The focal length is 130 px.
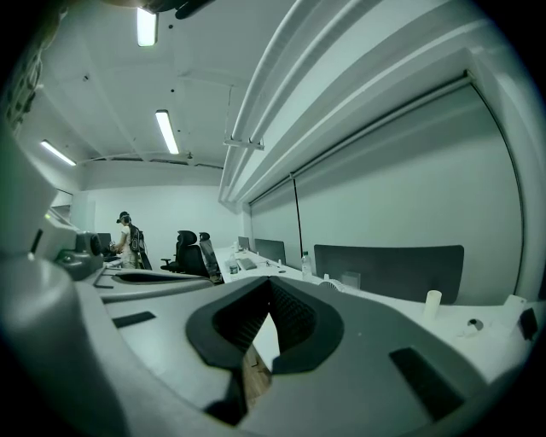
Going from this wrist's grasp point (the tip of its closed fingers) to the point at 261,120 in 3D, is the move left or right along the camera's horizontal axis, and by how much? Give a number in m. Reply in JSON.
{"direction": "left", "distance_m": 0.085}

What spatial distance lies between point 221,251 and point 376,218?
2.486m

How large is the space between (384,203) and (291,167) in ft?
3.223

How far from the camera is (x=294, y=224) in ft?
5.031

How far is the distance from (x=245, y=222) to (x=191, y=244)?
5.426ft

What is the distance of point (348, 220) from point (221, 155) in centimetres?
346.1

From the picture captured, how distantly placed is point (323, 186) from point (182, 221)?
10.813ft

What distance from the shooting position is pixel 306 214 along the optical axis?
1.347 meters

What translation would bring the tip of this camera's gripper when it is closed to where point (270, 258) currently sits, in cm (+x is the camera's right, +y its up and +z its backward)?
(-1.1, -44.7, -136.2)

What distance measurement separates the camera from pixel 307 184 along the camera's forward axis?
131.7 centimetres

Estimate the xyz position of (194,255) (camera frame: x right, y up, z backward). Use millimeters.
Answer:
(-861, -445, -1274)

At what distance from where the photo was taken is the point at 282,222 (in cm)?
177.2

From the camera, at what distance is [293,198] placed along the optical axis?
155.3cm

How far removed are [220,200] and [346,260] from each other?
3324mm

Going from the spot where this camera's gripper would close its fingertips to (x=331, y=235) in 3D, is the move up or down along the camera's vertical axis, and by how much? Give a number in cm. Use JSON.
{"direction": "down", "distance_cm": 12.4}

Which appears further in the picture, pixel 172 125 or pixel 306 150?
pixel 172 125

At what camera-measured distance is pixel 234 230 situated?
11.378 feet

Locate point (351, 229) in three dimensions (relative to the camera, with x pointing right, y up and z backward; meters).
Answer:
(0.599, -0.103, -0.891)

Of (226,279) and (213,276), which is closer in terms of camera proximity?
(226,279)

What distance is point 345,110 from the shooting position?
2.074 feet

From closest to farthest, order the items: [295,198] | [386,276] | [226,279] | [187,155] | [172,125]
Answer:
1. [386,276]
2. [226,279]
3. [295,198]
4. [172,125]
5. [187,155]

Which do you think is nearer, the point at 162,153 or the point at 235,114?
the point at 235,114

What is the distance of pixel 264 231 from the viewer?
232.0 centimetres

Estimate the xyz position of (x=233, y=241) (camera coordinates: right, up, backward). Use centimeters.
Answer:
(-106.2, -71.6, -338.0)

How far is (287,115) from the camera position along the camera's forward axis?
103.5 centimetres

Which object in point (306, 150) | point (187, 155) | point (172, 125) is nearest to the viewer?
point (306, 150)

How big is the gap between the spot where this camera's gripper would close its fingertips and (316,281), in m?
0.855
